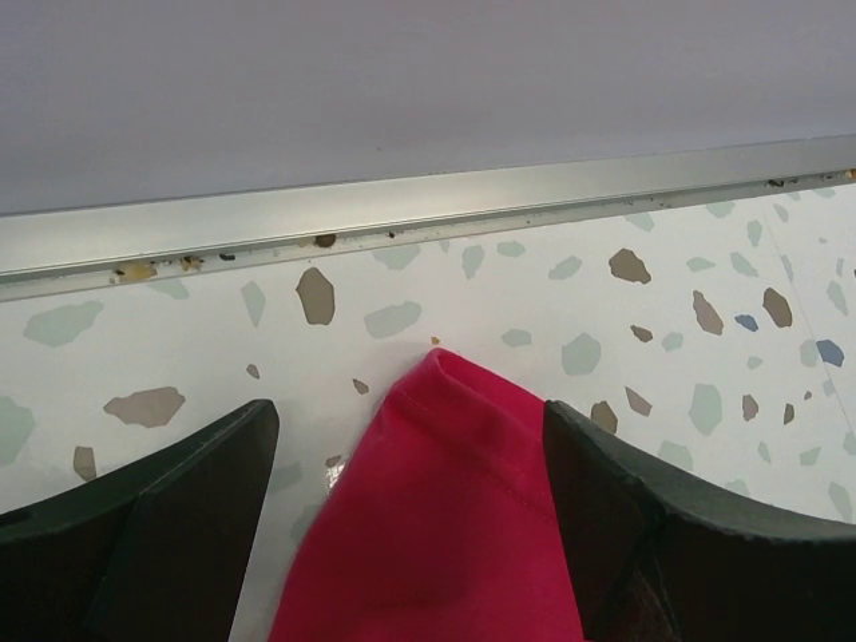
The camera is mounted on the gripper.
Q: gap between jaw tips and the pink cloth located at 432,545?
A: The fingertips are 45 millimeters from the pink cloth located at 432,545.
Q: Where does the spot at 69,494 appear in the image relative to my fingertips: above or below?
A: In the image, the spot at 69,494 is below the fingertips.
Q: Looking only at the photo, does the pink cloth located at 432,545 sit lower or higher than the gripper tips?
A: In the photo, the pink cloth located at 432,545 appears lower than the gripper tips.
